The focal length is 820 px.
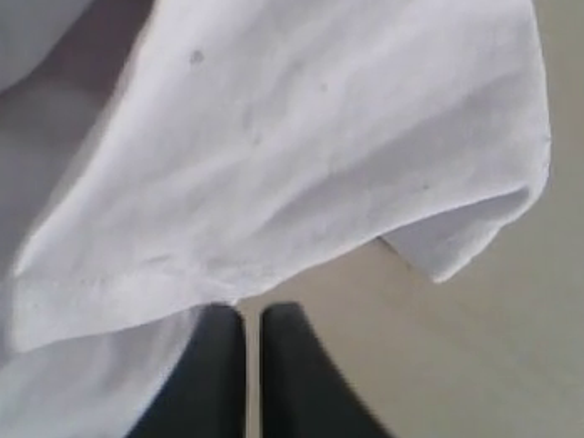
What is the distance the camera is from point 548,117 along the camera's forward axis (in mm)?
281

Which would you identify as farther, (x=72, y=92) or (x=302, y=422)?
(x=72, y=92)

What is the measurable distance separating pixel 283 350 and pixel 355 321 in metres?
0.179

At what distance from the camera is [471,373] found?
11.72 inches

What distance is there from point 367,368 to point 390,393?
0.013 meters

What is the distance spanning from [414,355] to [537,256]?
5.6cm

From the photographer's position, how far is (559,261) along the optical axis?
0.977 feet

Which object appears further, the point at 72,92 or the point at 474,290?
the point at 474,290

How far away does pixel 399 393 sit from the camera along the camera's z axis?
0.290 metres

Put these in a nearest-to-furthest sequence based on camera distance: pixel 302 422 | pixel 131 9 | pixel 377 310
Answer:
pixel 302 422 → pixel 131 9 → pixel 377 310

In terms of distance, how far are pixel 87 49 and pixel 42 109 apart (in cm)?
2.0

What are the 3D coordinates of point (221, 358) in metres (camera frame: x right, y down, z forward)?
(-0.008, 0.017, 0.101)

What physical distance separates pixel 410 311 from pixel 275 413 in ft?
0.635

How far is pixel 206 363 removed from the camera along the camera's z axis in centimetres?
9.9

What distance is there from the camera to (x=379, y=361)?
0.285 meters

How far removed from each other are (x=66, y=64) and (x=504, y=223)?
0.506 feet

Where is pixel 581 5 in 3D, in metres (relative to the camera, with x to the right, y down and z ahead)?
(0.097, -0.072, 0.276)

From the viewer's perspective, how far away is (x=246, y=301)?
0.859 feet

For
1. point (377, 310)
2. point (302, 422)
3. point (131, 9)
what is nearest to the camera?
point (302, 422)

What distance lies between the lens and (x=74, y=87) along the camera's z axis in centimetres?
21.7

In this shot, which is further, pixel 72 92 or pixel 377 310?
pixel 377 310

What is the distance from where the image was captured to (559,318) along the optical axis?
0.996ft

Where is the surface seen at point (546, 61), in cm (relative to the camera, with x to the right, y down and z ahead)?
(8.5, -5.3, 27.8)
